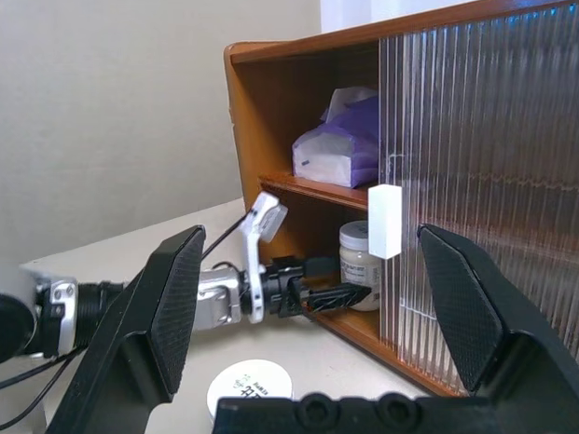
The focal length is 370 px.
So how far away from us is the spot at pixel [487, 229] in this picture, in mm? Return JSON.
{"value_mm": 239}

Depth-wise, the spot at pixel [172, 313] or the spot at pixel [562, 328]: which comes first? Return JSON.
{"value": "spot at pixel [172, 313]"}

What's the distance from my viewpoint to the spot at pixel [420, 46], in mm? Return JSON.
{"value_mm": 235}

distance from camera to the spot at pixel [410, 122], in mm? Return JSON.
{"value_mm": 256}

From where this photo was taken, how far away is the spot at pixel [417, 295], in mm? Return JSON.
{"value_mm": 297}

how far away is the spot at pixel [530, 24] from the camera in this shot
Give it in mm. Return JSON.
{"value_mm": 189}

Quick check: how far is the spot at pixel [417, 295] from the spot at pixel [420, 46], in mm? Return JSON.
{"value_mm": 185}

